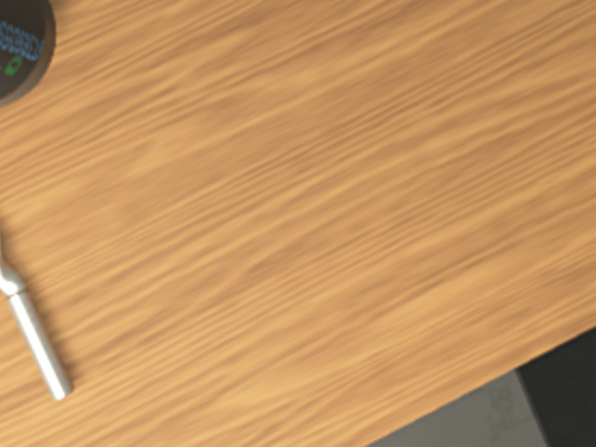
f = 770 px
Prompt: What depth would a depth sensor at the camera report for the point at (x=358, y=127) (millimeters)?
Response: 303 mm

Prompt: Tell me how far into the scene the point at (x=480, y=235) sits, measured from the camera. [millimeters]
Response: 309 mm

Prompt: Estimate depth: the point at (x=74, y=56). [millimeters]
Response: 298 mm

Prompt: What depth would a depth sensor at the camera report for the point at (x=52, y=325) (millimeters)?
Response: 307 mm

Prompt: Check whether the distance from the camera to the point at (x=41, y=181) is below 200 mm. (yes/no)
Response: no

